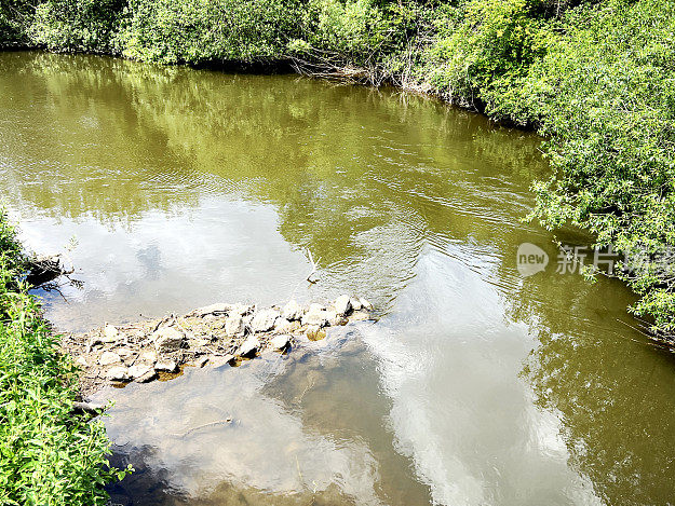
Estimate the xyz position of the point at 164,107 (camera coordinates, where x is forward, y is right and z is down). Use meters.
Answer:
(22.12, -7.39, -6.22)

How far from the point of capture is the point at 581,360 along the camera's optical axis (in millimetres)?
9070

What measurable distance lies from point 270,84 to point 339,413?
22.3m

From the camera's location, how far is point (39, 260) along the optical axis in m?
10.00

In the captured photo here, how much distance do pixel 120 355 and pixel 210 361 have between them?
140cm

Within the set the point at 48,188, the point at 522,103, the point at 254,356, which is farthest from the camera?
the point at 522,103

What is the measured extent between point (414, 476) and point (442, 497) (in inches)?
17.5

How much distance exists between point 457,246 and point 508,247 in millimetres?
1214

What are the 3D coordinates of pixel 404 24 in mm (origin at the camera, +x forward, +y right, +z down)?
(24955, 3167, -10872)

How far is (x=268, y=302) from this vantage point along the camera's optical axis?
9.97 m

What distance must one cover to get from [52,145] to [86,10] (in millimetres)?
17781

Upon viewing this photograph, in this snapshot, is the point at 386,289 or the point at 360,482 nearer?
the point at 360,482

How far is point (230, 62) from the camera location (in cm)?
2960

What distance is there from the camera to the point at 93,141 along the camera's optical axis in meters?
17.7

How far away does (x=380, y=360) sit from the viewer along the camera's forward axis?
28.6 ft

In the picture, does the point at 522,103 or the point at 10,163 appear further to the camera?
the point at 522,103

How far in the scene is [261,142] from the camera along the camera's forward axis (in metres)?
18.8

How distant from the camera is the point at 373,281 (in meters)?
10.9

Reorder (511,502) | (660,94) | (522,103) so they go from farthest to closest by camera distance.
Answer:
(522,103) → (660,94) → (511,502)

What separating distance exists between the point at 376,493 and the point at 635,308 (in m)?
6.12

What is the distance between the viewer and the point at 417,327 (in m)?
9.65

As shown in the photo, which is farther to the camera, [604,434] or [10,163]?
[10,163]

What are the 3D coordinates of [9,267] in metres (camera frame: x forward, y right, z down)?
(9.06, -5.81, 0.25)
